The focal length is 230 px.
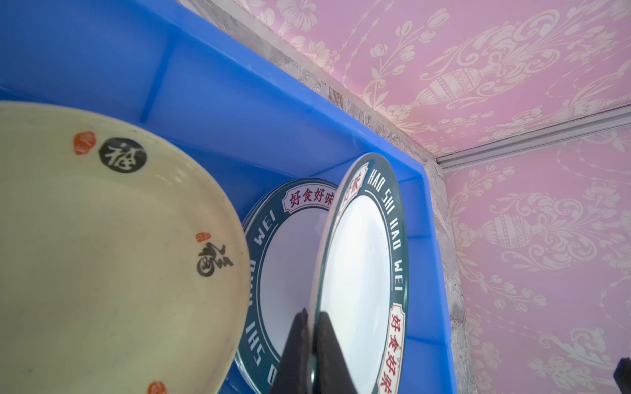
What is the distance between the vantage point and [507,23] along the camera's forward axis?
0.947 ft

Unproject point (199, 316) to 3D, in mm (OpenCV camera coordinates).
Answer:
(-67, 64, 130)

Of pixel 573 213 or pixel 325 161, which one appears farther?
pixel 573 213

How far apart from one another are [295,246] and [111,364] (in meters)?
0.130

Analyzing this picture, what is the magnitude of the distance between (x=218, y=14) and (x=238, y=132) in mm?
141

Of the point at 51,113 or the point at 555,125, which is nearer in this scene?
the point at 51,113

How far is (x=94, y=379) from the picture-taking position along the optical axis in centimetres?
10.0

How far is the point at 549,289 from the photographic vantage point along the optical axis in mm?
517

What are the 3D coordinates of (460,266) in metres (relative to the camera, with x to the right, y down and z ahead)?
(0.410, 0.182, 0.645)

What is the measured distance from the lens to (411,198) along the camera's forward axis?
0.253 meters

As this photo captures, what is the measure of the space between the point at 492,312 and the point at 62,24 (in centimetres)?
81.1

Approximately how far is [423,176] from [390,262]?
0.330ft

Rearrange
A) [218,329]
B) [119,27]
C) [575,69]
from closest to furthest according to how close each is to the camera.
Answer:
[119,27] < [218,329] < [575,69]

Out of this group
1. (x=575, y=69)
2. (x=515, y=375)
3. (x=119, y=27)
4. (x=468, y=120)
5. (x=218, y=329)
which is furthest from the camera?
(x=515, y=375)

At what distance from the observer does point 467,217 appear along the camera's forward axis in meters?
0.645

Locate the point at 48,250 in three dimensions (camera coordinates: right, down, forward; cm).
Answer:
(-11.6, 2.2, 9.7)

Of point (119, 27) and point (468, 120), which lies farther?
point (468, 120)

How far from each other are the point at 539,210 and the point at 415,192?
0.519 m

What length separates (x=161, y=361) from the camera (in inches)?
4.58

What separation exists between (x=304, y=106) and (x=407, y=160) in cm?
13.5

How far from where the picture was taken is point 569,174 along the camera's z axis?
0.518m

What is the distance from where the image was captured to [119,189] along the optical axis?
0.112 meters

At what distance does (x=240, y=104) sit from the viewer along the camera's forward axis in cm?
13.6
